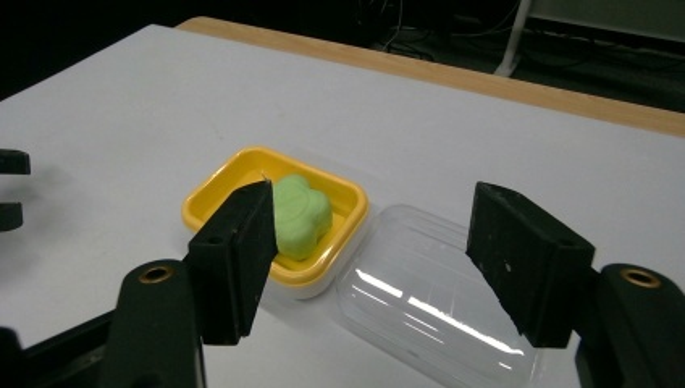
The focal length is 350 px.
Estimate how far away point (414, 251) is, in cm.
26.6
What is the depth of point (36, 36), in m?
0.623
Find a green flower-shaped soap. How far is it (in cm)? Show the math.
Location: (302, 214)
Edge pixels: (300, 176), (306, 258)
Size in the image = sqrt((306 - 300)^2 + (258 - 176)^2) = 82 px
Actual size: about 6.2 cm
Depth = focal length * actual size / size in the image = 350 * 6.2 / 82 = 26.5 cm
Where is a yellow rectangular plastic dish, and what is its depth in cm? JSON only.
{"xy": [257, 164], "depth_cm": 30.9}
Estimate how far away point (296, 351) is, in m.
0.225
